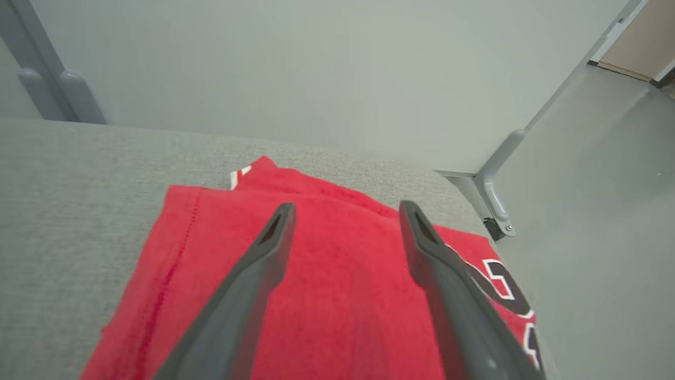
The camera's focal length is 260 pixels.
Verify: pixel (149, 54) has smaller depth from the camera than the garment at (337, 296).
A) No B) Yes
A)
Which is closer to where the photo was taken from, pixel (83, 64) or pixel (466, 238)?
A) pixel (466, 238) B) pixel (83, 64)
A)
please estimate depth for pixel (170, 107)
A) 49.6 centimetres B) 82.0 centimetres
A)
